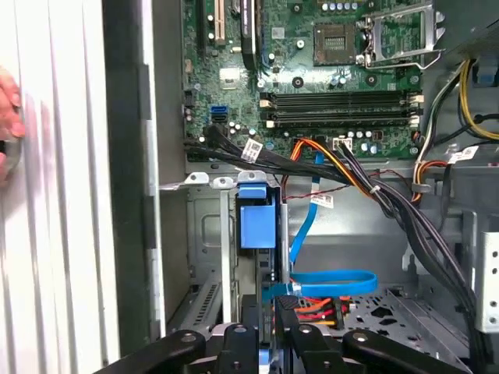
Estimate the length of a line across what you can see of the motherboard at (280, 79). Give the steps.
Actual size: about 24.5 cm
Edge pixels: (183, 79), (421, 79)
Apparent size = 421 - 183 = 238 px
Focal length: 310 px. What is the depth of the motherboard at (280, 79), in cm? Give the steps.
Distance = focal length * actual size / apparent size = 310 * 24.5 / 238 = 31.9 cm
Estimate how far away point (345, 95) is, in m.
0.315
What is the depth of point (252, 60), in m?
0.272
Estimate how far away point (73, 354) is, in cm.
37.5
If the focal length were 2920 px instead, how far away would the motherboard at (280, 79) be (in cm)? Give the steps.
Distance = focal length * actual size / apparent size = 2920 * 24.5 / 238 = 300.6 cm
